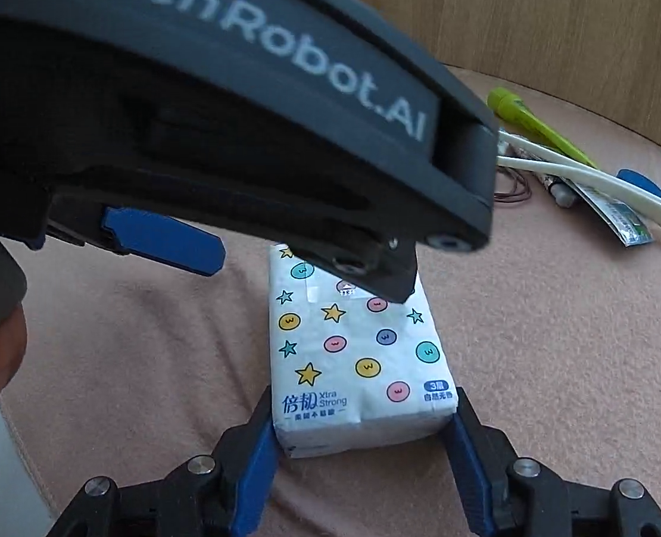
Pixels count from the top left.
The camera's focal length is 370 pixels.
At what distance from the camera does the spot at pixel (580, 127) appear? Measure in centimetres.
Roughly 30.1 cm.
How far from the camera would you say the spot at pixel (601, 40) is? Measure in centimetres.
Somewhere near 29.4 cm.
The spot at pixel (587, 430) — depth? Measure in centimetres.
Around 10.2 cm.
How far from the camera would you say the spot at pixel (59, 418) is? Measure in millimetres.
Depth: 117 mm.
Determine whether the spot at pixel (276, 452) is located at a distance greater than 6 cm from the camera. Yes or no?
Yes
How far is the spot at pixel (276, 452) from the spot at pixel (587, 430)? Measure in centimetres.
Estimated: 11.1 cm.
